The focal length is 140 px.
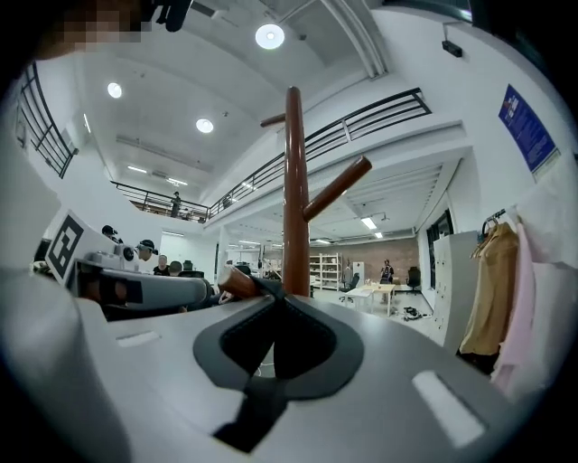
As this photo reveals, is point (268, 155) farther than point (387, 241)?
No

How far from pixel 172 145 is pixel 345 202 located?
23.076ft

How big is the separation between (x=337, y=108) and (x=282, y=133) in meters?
1.70

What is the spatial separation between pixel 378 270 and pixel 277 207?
5.62 meters

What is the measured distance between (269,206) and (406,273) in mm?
6368

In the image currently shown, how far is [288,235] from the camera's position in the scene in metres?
0.16

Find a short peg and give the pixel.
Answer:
[236,281]

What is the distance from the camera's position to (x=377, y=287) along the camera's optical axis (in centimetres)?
354.4

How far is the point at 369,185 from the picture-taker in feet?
7.38

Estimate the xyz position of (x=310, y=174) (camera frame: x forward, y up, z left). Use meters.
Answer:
(2.043, 0.859, -0.331)

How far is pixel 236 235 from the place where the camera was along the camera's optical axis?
587.6 centimetres

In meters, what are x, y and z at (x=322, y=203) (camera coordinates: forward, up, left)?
(0.158, 0.032, -0.040)

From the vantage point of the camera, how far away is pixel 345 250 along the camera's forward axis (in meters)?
6.61

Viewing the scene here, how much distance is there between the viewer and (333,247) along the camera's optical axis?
651.8 centimetres

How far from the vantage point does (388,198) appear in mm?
2616

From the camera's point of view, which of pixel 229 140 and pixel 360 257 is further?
pixel 360 257

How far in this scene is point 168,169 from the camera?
18.240 ft

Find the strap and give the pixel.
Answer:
(278,296)

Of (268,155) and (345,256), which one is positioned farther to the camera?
(345,256)
